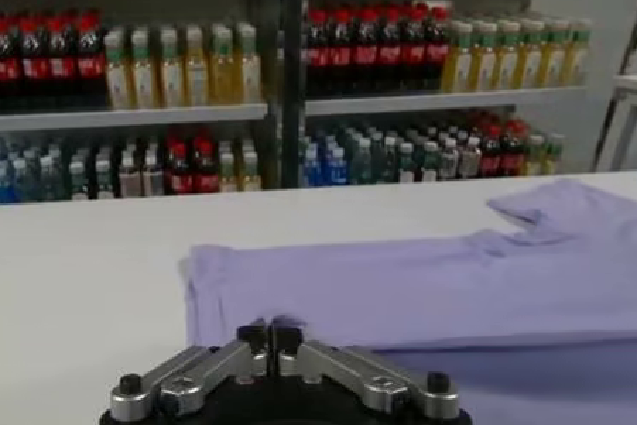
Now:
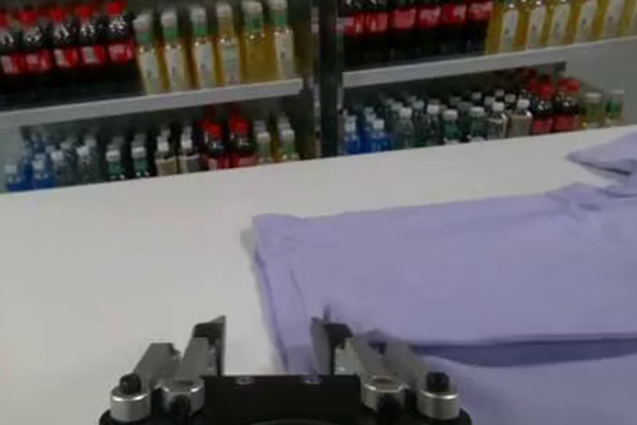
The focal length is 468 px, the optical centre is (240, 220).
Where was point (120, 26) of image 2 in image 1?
[91, 41]
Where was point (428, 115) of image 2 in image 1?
[386, 146]
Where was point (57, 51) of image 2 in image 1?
[25, 61]
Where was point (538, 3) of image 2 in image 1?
[489, 50]
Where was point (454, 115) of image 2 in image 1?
[409, 148]
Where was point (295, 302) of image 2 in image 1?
[218, 332]
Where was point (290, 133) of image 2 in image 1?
[253, 156]
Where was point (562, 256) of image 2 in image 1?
[465, 297]
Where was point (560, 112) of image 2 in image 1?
[506, 151]
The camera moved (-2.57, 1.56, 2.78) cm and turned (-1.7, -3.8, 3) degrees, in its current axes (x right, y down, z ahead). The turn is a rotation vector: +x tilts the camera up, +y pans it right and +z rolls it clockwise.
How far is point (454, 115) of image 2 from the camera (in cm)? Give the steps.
Same point in image 1: (409, 148)
Lens distortion: small
With the camera's turn undone = (409, 148) rotated by (1.7, 3.8, -3) degrees = (441, 122)
Disparity in x = 441 - 454 = -13 px
Pixels from centre = 441 - 240 = 201 px
Depth = (focal length × move right - pixels from centre × move ahead) / disparity = (468 × (-2.57) - 201 × 2.78) / (-13) = (-1202.76 - 558.78) / (-13) = -1761.54 / (-13) = 135.5 cm
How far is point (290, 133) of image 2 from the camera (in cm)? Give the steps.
Same point in image 1: (253, 156)
Lens distortion: small
With the camera's turn undone = (253, 156) rotated by (1.7, 3.8, -3) degrees = (281, 140)
Disparity in x = 281 - 290 = -9 px, too small to triangulate
Estimated depth ≈ 133.9 cm
